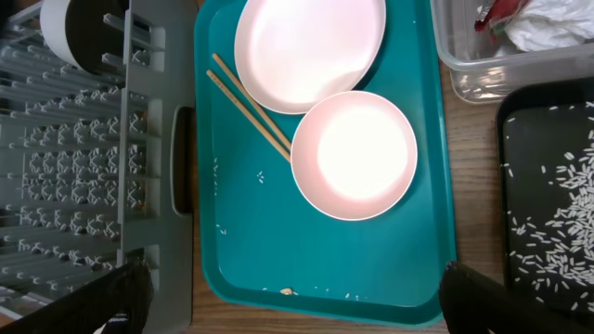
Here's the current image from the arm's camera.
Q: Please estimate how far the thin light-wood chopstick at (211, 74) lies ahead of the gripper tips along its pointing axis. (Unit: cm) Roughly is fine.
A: Roughly 36 cm ahead of the tips.
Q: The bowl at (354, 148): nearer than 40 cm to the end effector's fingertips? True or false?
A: True.
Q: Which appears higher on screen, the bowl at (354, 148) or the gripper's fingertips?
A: The bowl at (354, 148) is higher in the picture.
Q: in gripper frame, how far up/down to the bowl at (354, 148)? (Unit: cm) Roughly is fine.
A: The up/down offset of the bowl at (354, 148) from the tool axis, in the gripper frame, is 5 cm down.
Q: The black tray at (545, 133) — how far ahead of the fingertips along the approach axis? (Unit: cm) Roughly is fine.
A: 17 cm ahead.
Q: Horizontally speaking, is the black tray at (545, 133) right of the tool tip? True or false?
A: True.
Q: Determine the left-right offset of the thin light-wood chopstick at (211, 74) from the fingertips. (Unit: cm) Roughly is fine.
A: Roughly 12 cm left for the thin light-wood chopstick at (211, 74).
